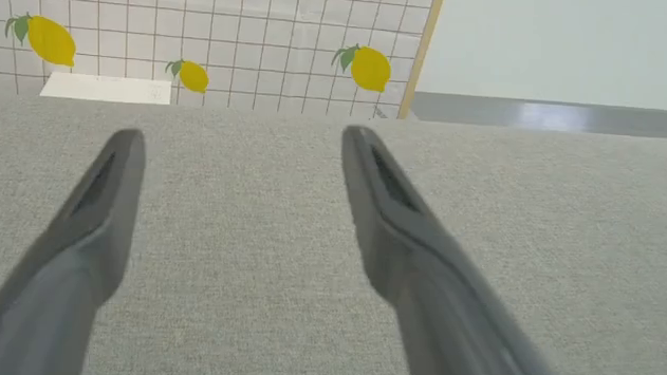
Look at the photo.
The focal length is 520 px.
[request] need distance point <589, 151> to point <215, 347>
(in inches)
[reply] around 16.1 inches
[request] Check whether the distance from the camera to point <589, 151> exceeds 30 inches. Reply YES or NO.
[reply] NO
[request] How far away from the viewer does point <499, 198> sit, in inches?
[reply] around 16.2 inches
[request] What depth would a depth sensor at the camera report for point <297, 169>, in inches?
[reply] around 15.1 inches
[request] Which would the camera see as farther away: point <215, 347> or point <443, 60>?
[reply] point <443, 60>
[request] How far is point <285, 58> from me, looking through this camera, in inches?
[reply] around 37.2 inches
[request] quick q: point <222, 251> under 5 inches from the cam? Reply YES or NO.
[reply] NO
[request] If you stretched a string from point <285, 58> straight to point <499, 198>, how long would it be, in inches?
[reply] around 24.4 inches
